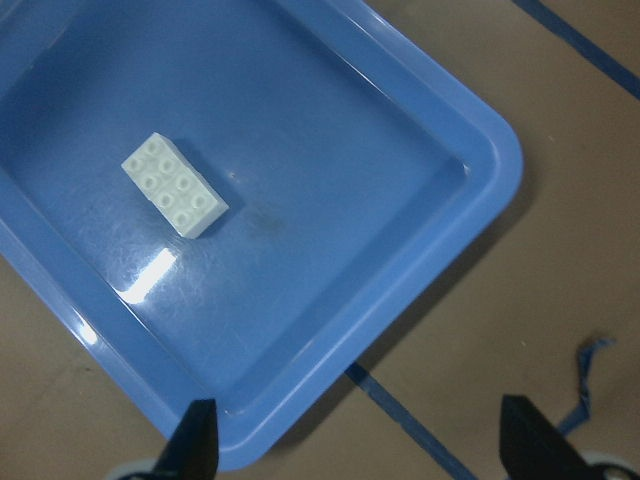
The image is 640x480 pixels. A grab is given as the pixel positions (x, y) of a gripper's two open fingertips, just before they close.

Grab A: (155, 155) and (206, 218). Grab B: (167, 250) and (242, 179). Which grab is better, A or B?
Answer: B

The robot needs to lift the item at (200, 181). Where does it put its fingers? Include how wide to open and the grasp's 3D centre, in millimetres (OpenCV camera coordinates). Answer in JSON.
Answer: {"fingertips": [[151, 215], [210, 158]], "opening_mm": 56, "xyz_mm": [-97, -33, 309]}

